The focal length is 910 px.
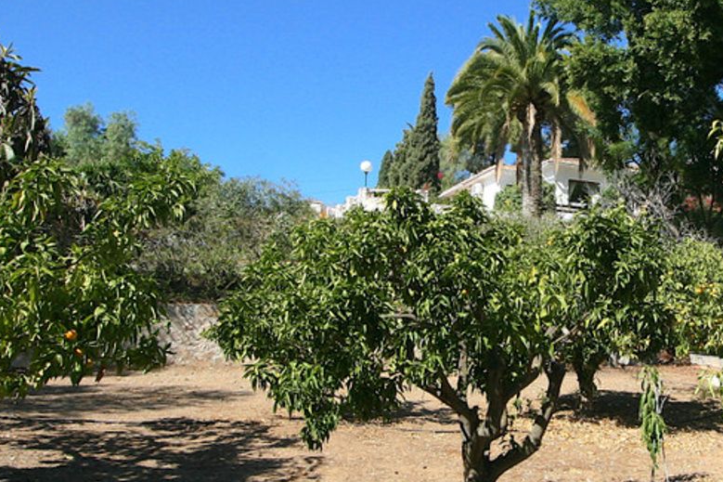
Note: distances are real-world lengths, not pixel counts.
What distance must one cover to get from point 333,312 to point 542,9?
58.1ft

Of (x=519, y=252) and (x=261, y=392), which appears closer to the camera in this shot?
(x=519, y=252)

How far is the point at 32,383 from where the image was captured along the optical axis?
4.74 m

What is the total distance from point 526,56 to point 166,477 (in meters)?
21.7

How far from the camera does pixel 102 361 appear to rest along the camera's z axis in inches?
197

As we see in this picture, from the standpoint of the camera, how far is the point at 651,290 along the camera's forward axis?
5.95 metres

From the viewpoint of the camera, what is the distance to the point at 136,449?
38.3 ft

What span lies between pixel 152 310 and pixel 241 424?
29.1 feet

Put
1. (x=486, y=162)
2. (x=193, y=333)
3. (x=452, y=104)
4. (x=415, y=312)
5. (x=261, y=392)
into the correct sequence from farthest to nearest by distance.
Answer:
(x=486, y=162) → (x=452, y=104) → (x=193, y=333) → (x=261, y=392) → (x=415, y=312)

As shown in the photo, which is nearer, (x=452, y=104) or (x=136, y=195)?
(x=136, y=195)

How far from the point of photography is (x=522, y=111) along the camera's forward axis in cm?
2973

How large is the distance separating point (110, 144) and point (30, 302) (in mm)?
37701

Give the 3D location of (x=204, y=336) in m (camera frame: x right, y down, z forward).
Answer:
(-1.09, 0.70, 6.82)

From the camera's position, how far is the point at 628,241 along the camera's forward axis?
580cm

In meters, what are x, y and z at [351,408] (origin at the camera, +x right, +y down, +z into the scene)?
(-0.04, 1.11, 6.08)

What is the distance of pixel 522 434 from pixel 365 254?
5.05 metres

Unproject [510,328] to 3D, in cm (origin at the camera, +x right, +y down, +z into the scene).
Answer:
(95, 55, 558)

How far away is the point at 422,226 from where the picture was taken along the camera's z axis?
5724 mm

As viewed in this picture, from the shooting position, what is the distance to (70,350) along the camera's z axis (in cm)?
452

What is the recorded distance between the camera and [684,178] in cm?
2046

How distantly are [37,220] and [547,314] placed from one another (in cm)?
296

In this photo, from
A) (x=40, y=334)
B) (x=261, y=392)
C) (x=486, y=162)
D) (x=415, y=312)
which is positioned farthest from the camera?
(x=486, y=162)

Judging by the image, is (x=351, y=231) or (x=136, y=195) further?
(x=351, y=231)
